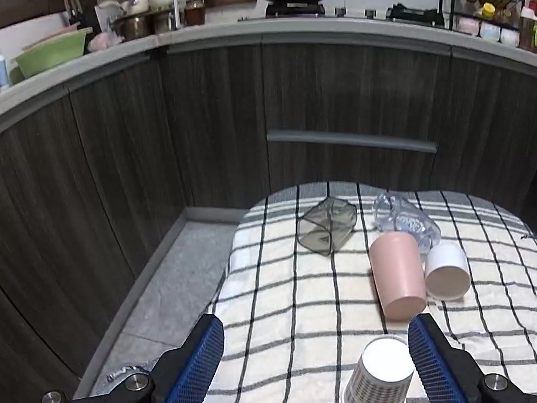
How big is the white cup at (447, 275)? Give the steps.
Physical size ≈ 8.7 cm
Endpoints: (447, 239), (447, 300)
Size in pixels = 300 - 239 = 61 px
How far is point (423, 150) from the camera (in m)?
1.028
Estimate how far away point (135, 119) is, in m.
0.858
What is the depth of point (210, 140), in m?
1.097
